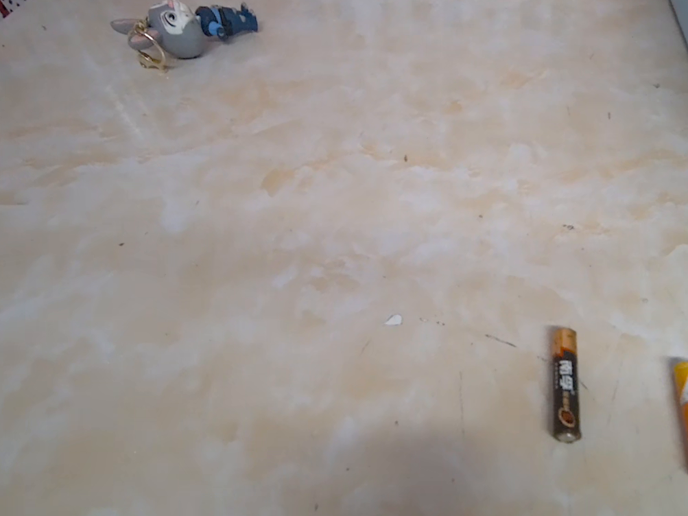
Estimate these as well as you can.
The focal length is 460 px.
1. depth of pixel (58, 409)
21.6 centimeters or so.
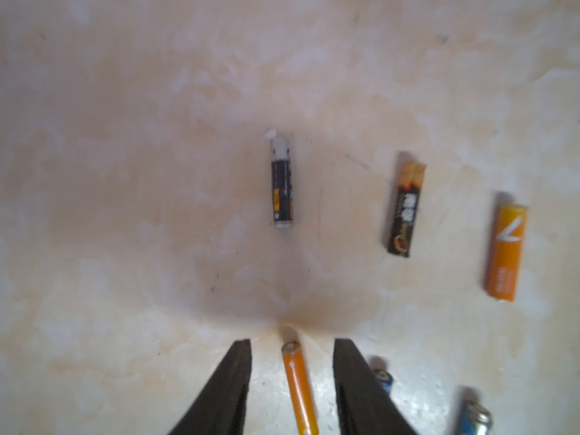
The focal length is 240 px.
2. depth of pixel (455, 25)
12.5 centimeters or so.
